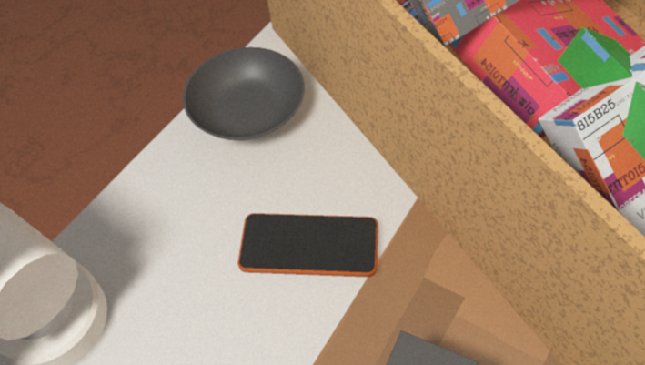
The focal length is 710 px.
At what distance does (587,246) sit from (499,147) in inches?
3.93

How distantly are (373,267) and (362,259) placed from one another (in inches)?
0.54

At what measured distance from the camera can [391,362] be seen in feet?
1.902

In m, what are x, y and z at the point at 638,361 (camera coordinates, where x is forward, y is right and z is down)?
(0.529, 0.237, 0.134)

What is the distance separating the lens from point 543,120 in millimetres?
616

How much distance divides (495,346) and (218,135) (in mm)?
365

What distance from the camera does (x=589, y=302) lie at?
549 millimetres

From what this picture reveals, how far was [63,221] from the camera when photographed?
4.955ft

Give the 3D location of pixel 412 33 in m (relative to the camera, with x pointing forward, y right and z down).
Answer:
(0.592, 0.075, -0.125)

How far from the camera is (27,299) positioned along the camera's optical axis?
1.927ft

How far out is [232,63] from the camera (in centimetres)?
86.1

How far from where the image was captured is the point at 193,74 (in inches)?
33.01

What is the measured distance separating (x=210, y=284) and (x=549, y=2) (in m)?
0.462

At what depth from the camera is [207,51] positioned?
1.771 meters

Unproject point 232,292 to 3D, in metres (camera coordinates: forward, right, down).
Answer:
(0.711, -0.090, 0.110)

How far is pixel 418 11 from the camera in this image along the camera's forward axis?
0.685 metres
